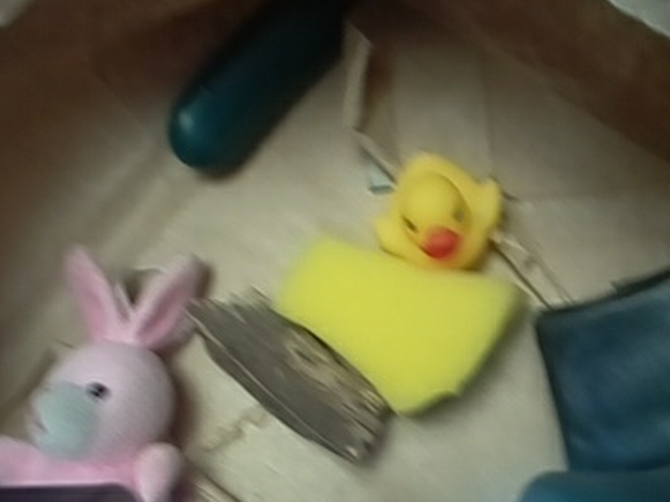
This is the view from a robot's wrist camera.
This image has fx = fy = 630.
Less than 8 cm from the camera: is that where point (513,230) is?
No.

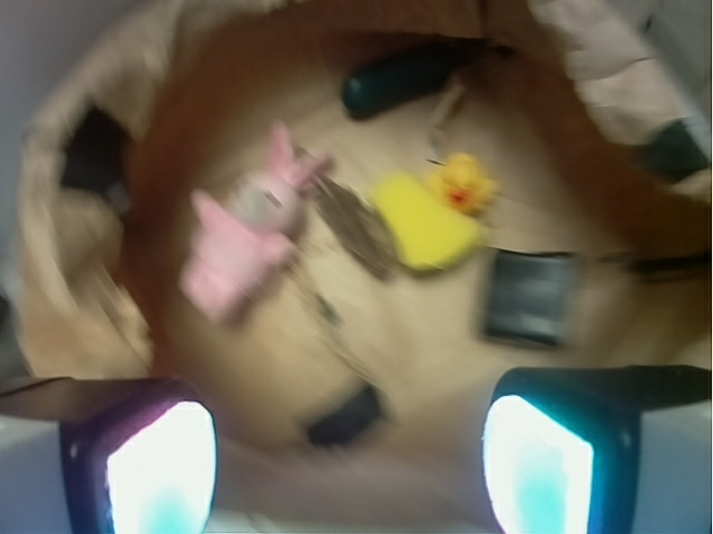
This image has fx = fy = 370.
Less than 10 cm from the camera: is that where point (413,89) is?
No.

